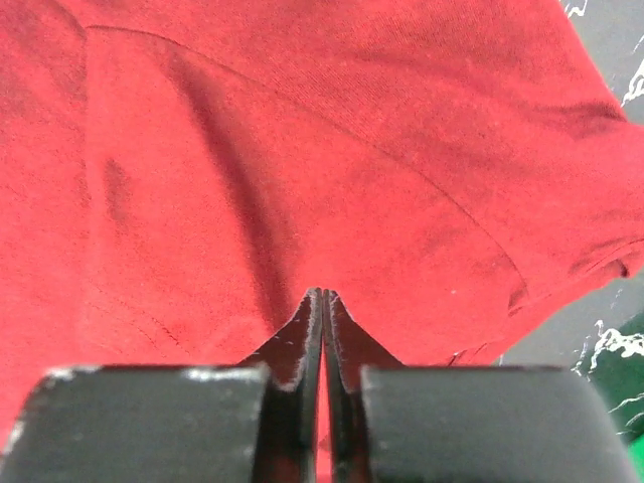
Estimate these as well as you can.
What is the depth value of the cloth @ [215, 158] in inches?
Its depth is about 5.8 inches.
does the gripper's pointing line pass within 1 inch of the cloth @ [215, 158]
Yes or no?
No
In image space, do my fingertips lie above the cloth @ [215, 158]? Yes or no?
No.
